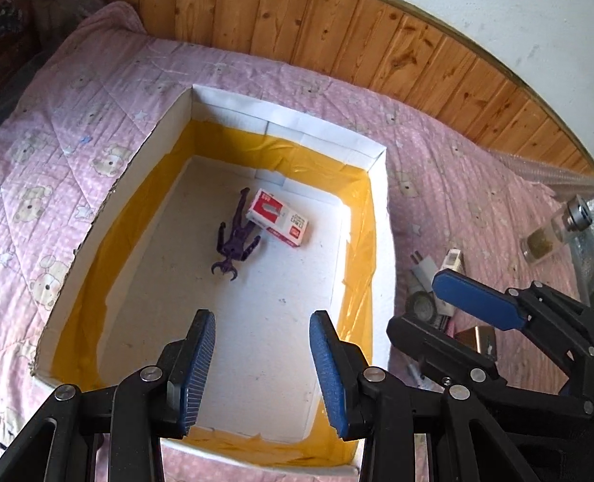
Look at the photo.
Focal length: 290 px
Relative to the camera, the spot at 167,9 sits at a depth of 17.4 inches.
Relative to the camera, the box at 380,193 sits at a depth of 11.1 inches.
Relative to the camera, the small red-and-white carton at 276,224 sits at a depth of 12.8 inches.
Relative to the camera, the spot at 229,186 sits at a depth of 14.0 inches.
Relative to the camera, the spot at 351,75 sits at a depth of 22.2 inches.
Relative to the camera, the spot at 64,81 sits at a depth of 14.2 inches.
